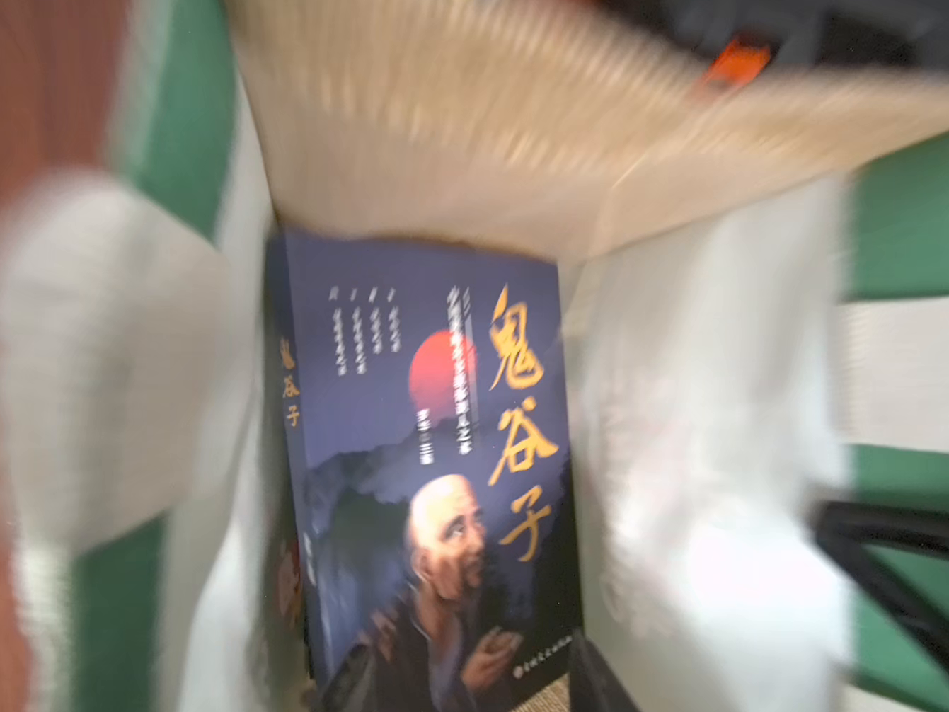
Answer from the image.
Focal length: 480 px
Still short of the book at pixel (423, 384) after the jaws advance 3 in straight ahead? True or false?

true

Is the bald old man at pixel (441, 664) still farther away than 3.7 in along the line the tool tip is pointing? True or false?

false

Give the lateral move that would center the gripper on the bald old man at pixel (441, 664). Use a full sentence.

The left/right displacement of the bald old man at pixel (441, 664) relative to the tool tip is 0.6 in to the left.

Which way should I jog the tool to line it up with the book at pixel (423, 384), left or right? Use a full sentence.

Relative to the gripper, the book at pixel (423, 384) is on the left.

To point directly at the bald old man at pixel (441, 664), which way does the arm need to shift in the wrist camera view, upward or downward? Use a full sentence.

For pointing at the bald old man at pixel (441, 664), the required shift in the wrist image is down.

